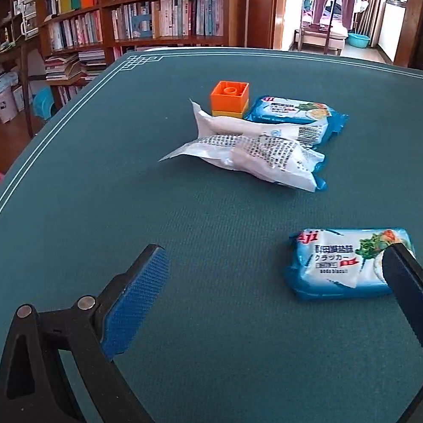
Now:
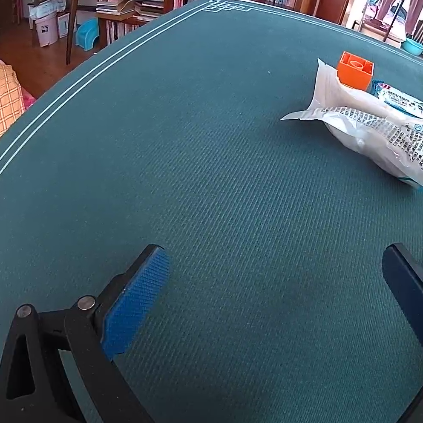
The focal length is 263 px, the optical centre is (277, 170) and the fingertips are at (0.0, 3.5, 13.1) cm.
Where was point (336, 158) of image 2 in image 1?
[218, 179]
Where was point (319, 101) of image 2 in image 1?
[199, 134]
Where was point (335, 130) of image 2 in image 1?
[201, 157]
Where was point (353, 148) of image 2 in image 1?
[227, 167]
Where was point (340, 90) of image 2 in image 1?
[206, 121]
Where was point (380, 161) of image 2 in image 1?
[253, 173]
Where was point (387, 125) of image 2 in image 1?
[245, 140]
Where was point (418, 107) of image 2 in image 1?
[302, 109]
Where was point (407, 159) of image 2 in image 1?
[267, 166]
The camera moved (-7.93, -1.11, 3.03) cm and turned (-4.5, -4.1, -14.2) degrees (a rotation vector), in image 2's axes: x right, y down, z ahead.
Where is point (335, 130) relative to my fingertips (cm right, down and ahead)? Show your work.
Same point in image 1: (201, 157)
Lens distortion: small
Without the rotation = (201, 157) rotated by (4.5, 4.1, 14.2) degrees = (228, 121)
Disparity in x = 228 - 335 = -107 px
Pixels from centre = 228 - 277 = -49 px
Depth = (focal length × move right - pixels from centre × move ahead) / disparity = (263 × (-7.93) - (-49) × 3.03) / (-107) = (-2085.59 - (-148.47)) / (-107) = -1937.12 / (-107) = 18.1 cm
Right of the camera = (x - centre x) × depth / focal length = (335 - 277) × 18.1 / 263 = 4.0 cm
Down from the camera = (y - centre y) × depth / focal length = (130 - 170) × 18.1 / 263 = -2.8 cm
Offset = (right, down, depth) - fingertips = (4.0, -2.8, 18.1) - (0.0, 3.5, 13.1) = (4.0, -6.3, 5.0) cm
Would closing now pinch that exact spot? no
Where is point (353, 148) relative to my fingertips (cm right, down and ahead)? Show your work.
Same point in image 1: (227, 167)
Lens distortion: small
Without the rotation = (227, 167) rotated by (4.5, 4.1, 14.2) degrees = (251, 137)
Disparity in x = 251 - 353 = -102 px
Pixels from centre = 251 - 277 = -26 px
Depth = (focal length × move right - pixels from centre × move ahead) / disparity = (263 × (-7.93) - (-26) × 3.03) / (-102) = (-2085.59 - (-78.78)) / (-102) = -2006.81 / (-102) = 19.7 cm
Right of the camera ≈ 5.9 cm
Down from the camera ≈ -1.7 cm
Offset = (right, down, depth) - fingertips = (5.9, -1.7, 19.7) - (0.0, 3.5, 13.1) = (5.9, -5.2, 6.6) cm
Would closing now pinch that exact spot? no
